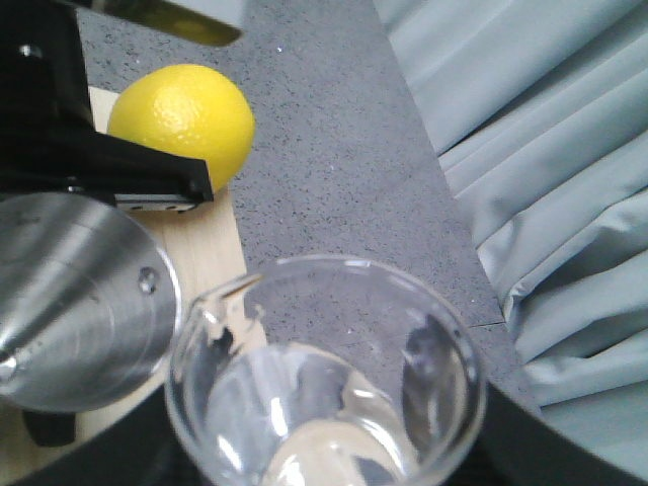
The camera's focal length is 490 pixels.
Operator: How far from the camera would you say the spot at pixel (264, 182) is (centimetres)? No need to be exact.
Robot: It's about 36 centimetres away.
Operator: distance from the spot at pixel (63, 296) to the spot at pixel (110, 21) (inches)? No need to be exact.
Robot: ~11 inches
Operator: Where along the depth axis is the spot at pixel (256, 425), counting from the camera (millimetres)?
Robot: Close to 91 millimetres.
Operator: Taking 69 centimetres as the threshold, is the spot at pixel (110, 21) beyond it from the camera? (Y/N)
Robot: N.
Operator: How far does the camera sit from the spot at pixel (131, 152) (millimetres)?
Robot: Close to 168 millimetres.
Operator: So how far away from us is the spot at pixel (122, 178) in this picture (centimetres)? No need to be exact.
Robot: Roughly 17 centimetres.
